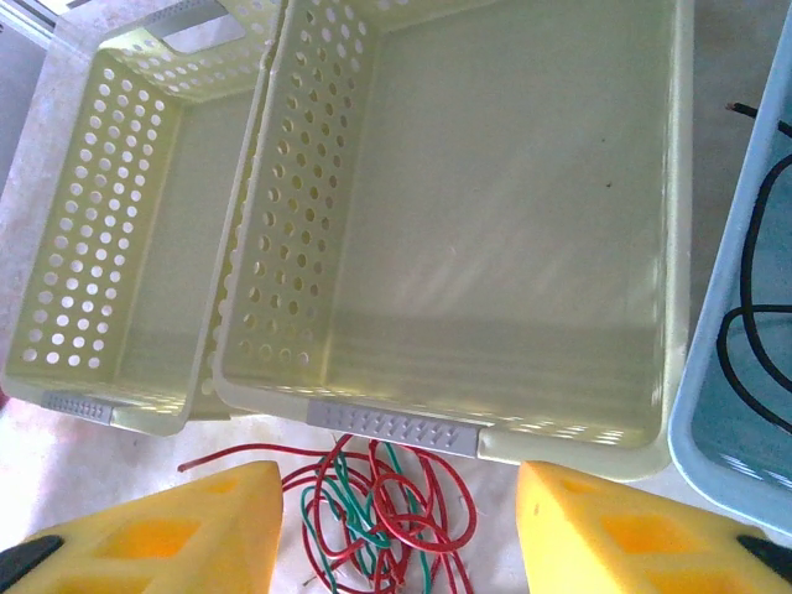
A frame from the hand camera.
Viewed in portrait after a clockwise quarter-turn, does the blue basket at <751, 483> lie toward the top or bottom?
bottom
If this picture were projected onto a translucent screen, which side would the blue basket at <751, 483> be on for someone watching from behind it: right or left?
left
